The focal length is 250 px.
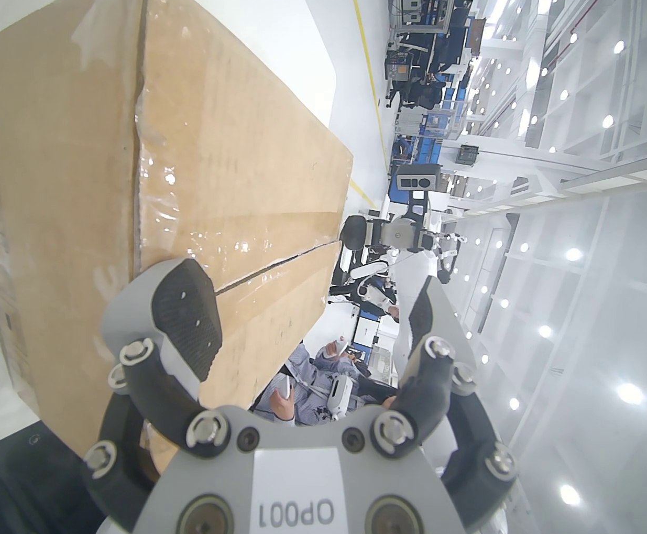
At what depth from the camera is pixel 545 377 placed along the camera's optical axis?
5.181 metres

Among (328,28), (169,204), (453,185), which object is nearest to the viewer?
(169,204)

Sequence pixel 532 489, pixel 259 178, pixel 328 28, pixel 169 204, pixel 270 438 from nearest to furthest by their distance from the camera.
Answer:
pixel 270 438
pixel 169 204
pixel 259 178
pixel 328 28
pixel 532 489

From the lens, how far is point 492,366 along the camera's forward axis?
21.434 ft

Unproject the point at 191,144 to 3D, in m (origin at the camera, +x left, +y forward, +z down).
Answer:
(0.050, 0.091, -0.047)

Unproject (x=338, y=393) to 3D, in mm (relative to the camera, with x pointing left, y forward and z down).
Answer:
(-58, 999, 503)

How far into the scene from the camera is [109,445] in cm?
6.2

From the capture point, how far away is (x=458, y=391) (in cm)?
7.8

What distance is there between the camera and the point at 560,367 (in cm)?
489.3

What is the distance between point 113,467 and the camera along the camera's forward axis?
0.057 meters

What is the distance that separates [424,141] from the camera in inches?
288.74

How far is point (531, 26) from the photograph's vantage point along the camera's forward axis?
4904 millimetres

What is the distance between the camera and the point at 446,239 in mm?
483

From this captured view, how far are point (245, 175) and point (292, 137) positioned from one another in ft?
0.192

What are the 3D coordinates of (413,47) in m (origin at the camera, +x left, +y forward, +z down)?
(-1.604, 4.291, -3.873)

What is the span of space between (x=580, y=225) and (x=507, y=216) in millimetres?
2186

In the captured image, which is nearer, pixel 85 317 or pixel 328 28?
pixel 85 317

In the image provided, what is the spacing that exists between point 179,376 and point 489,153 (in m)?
8.353

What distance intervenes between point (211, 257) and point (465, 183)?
30.555 feet

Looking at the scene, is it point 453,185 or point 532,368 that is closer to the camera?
point 532,368

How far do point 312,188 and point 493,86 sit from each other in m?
8.991

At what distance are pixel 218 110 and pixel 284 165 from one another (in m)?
0.067

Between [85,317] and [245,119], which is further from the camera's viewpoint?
[245,119]
